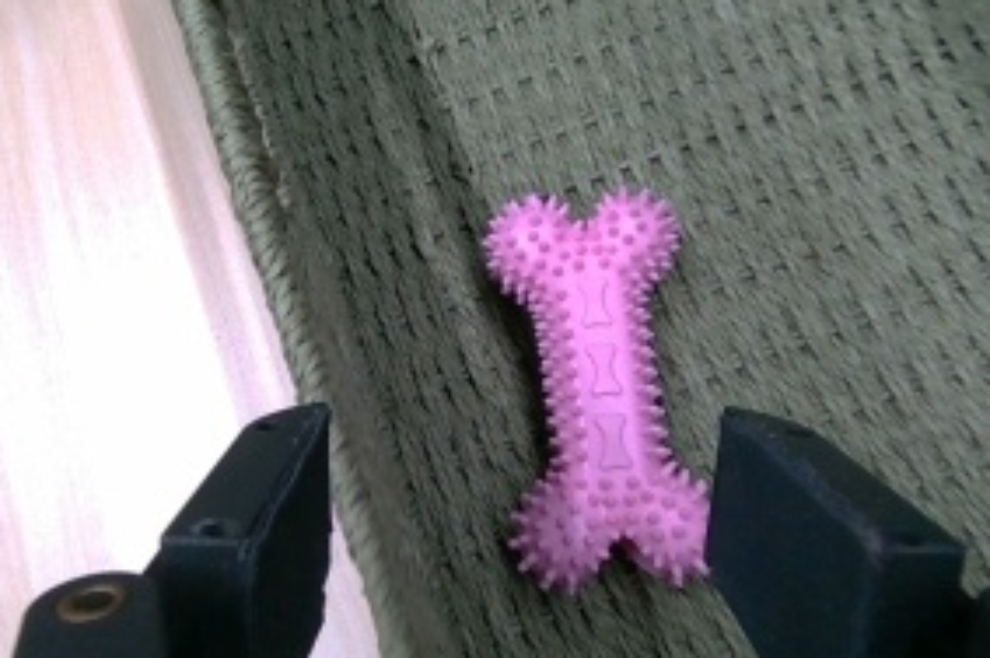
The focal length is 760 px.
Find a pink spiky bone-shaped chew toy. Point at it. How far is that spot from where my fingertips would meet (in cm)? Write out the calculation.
Where the fingertips would meet: pixel (506, 446), depth ≈ 11.2 cm
Pink spiky bone-shaped chew toy: pixel (578, 271), depth ≈ 22.2 cm
Ahead = object depth - fingertip depth = 22.2 - 11.2 = 11.0 cm
Right of the fingertips ≈ 3.0 cm
Down from the fingertips ≈ -4.5 cm
Total distance = sqrt(ahead^2 + right^2 + down^2) = sqrt(11.0^2 + 3.0^2 + (-4.5)^2) = 12.3 cm
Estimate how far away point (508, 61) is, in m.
0.276
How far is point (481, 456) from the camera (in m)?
0.241
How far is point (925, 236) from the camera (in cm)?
24.4
